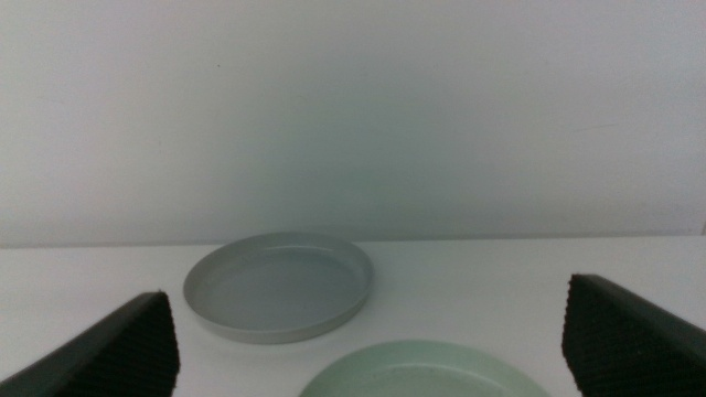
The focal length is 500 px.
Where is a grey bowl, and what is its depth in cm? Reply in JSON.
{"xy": [278, 287], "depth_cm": 49.4}
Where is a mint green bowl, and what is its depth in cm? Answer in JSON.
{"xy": [405, 368], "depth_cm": 39.8}
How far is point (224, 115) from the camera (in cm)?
60.6
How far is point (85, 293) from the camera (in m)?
0.47
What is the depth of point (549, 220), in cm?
68.6
